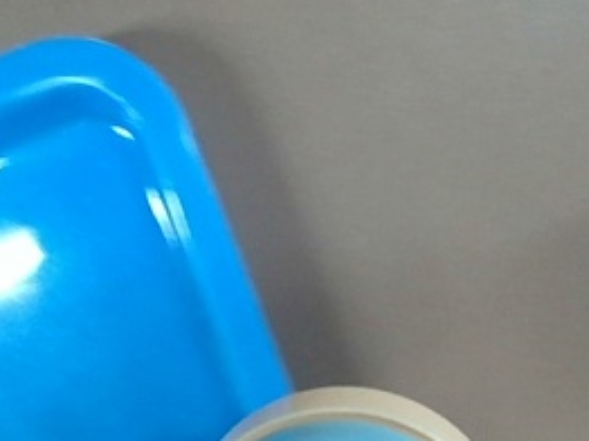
Input: So how far is the spot at 266,113 from the spot at 459,424 (mm)? A rough figure will do. Leave out the unit.
Output: 124
Input: What distance separates the spot at 266,113 from the camera (mm)? A rough figure will do. Leave out the unit.
Output: 291
Input: For this image, determine the depth of the spot at 459,424. Report lengths in mm. A rough figure will do. Leave out the unit.
Output: 294
Input: Guess how far the spot at 423,304 is from the lens. Report lengths in mm. A rough figure will do. Leave out the unit.
Output: 291
